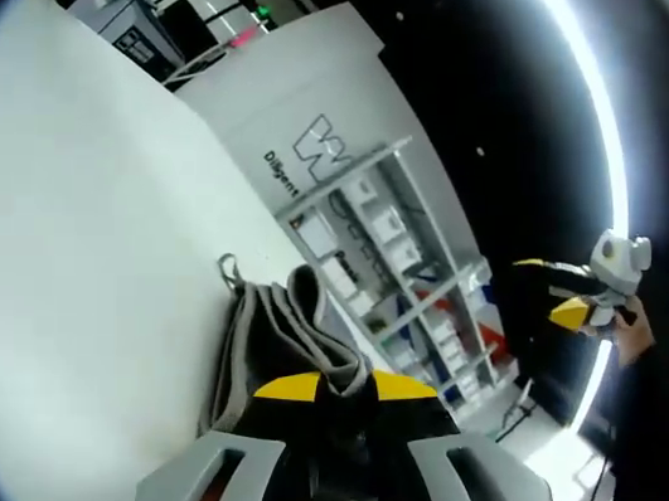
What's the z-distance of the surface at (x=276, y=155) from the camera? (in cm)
About 308.5 cm.
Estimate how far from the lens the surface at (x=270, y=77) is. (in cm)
Looks like 274.1 cm.
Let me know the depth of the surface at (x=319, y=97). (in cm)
Estimated at 296.6 cm.
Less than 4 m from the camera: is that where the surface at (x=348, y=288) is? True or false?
true
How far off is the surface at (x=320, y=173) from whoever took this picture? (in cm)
About 328.6 cm.
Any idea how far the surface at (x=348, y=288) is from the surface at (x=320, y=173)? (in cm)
roughly 149.0 cm
